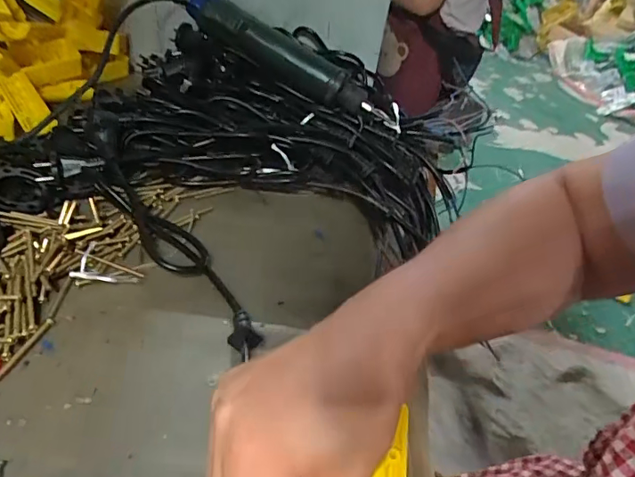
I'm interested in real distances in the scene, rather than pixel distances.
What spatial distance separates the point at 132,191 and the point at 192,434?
241mm

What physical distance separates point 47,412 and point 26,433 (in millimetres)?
15

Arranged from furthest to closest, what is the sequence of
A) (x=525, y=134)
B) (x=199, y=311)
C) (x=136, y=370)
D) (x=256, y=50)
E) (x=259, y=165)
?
(x=525, y=134), (x=256, y=50), (x=259, y=165), (x=199, y=311), (x=136, y=370)

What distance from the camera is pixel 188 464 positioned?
0.257m

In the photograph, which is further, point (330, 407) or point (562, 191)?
point (562, 191)

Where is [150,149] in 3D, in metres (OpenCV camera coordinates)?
(-0.162, -0.086, 0.470)

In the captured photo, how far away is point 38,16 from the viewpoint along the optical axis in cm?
60.1

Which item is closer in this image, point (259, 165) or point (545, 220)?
point (545, 220)

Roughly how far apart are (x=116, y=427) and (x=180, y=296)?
0.099 m

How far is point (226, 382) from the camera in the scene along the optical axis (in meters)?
0.216

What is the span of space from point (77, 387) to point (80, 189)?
0.198 m

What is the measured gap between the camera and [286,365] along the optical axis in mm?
203

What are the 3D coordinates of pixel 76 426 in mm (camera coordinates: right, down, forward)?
(-133, 103, 266)

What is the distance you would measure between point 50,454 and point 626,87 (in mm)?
2881

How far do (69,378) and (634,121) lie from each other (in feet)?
8.839

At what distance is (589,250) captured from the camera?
12.52 inches

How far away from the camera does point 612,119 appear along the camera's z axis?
244.2cm

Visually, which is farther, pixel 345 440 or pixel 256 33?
pixel 256 33

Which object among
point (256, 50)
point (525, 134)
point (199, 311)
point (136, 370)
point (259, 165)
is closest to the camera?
point (136, 370)

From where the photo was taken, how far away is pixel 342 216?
0.451 m

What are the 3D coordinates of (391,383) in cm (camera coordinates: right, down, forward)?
(2.8, 5.7, 20.2)

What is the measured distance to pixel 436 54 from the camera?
1176 mm

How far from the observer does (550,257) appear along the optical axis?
29.0 centimetres
